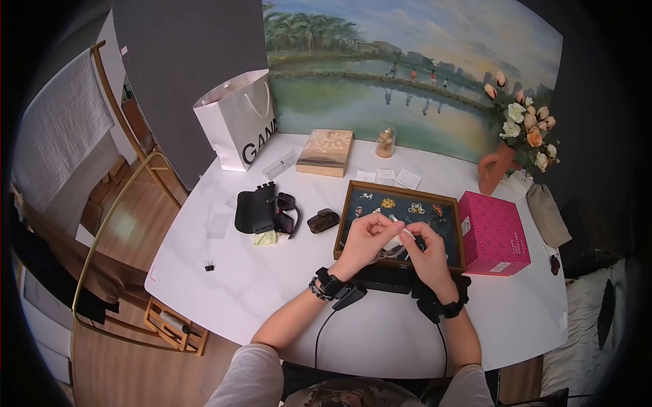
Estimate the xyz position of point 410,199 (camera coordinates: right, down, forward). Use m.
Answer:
(0.261, -0.045, 0.623)

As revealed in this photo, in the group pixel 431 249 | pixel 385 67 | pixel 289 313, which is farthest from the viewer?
pixel 385 67

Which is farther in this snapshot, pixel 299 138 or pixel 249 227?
pixel 299 138

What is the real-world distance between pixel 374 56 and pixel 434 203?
54.9 cm

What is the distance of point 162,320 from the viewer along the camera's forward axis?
86.7 cm

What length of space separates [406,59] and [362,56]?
0.157 meters

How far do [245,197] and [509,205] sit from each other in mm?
871

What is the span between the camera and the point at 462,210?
535 millimetres

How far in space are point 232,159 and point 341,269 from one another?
618mm

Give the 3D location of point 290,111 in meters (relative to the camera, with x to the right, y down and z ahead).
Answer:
(-0.165, -0.443, 0.816)

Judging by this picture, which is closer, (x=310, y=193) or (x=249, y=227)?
(x=249, y=227)

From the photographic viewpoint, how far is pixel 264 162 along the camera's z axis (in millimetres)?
770

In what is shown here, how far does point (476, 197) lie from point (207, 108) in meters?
0.902

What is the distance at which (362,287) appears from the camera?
0.372 metres

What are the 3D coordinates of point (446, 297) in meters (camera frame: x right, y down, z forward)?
(0.208, 0.148, 0.303)

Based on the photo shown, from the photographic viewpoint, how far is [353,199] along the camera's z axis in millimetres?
623

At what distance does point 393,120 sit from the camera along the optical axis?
74.6 centimetres

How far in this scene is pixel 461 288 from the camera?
444 millimetres

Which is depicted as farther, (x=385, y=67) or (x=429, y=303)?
(x=385, y=67)

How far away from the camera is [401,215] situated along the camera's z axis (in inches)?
23.20

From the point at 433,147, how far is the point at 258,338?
0.908 meters

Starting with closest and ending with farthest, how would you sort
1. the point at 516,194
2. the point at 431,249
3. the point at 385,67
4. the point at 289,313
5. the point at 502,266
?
the point at 431,249, the point at 289,313, the point at 502,266, the point at 385,67, the point at 516,194

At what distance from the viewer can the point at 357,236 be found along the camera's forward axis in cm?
36.1
